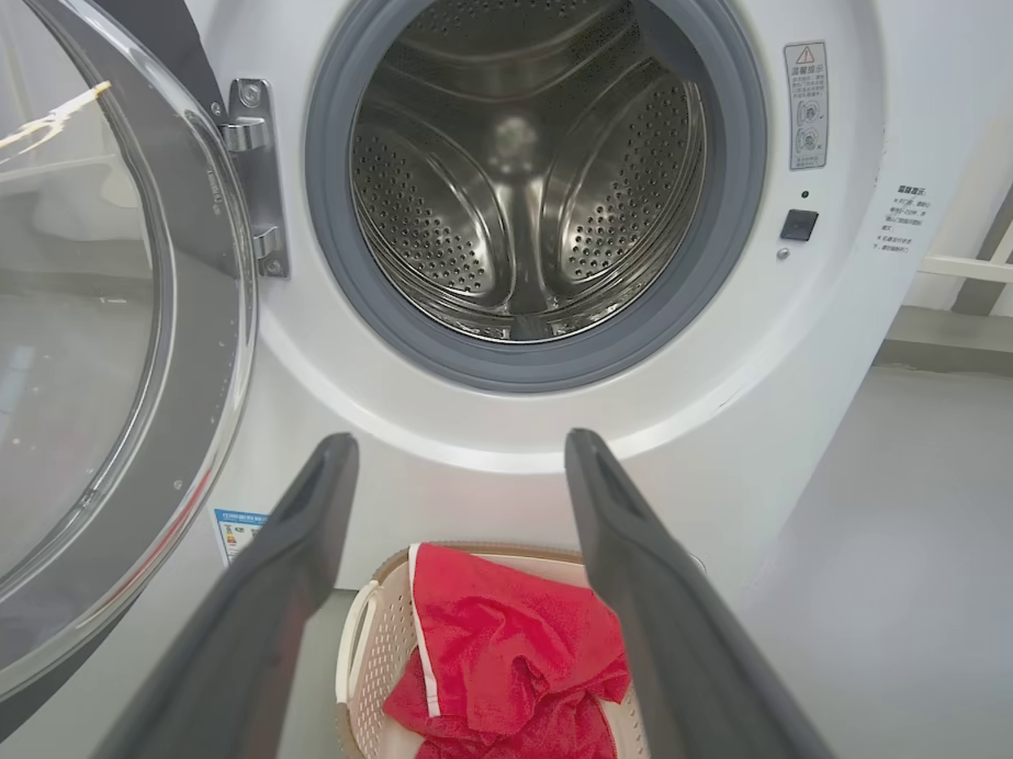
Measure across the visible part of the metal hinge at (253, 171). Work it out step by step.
Real span ≈ 14.4 cm
Opposite edges: (240, 80), (268, 275)
Span in pixels = √((268 - 240)² + (275 - 80)²) = 197 px
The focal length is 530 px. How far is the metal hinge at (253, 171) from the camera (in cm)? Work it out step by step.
Distance from the camera = focal length × real span / span in pixels = 530 × 14.4 / 197 = 38.7 cm
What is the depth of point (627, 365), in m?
0.471
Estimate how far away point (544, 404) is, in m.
0.498
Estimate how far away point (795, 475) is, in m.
0.460
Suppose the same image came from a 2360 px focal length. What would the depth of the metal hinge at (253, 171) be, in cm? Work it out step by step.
Distance from the camera = focal length × real span / span in pixels = 2360 × 14.4 / 197 = 172.5 cm
